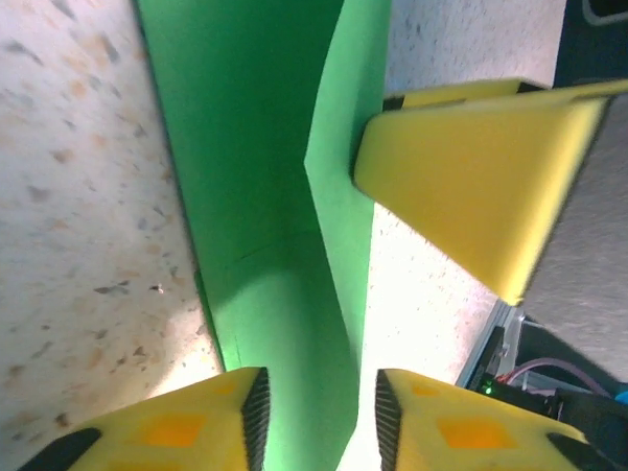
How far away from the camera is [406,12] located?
0.154 metres

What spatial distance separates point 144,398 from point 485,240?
0.261ft

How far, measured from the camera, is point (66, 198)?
0.069 m

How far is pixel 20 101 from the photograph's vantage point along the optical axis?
0.061 metres

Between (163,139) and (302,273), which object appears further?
(302,273)

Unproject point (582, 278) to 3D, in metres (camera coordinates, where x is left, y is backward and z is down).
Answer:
(-0.047, -0.070, 0.007)

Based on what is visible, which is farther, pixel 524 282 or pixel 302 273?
pixel 302 273

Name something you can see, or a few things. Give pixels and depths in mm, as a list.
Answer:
- creased paper plane (264, 145): 93 mm

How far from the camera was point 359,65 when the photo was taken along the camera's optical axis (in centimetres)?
8.1

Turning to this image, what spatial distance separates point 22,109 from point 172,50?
28mm

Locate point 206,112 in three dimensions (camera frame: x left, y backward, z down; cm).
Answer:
(2.2, -8.4, -2.5)

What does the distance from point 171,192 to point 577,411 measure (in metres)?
0.415

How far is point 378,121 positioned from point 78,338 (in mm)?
71

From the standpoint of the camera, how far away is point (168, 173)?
0.085 m

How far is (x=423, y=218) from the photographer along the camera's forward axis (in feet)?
0.254

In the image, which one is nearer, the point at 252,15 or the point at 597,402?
the point at 252,15

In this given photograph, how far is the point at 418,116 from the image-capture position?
0.246 feet

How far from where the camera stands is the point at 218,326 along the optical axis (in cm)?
10.2
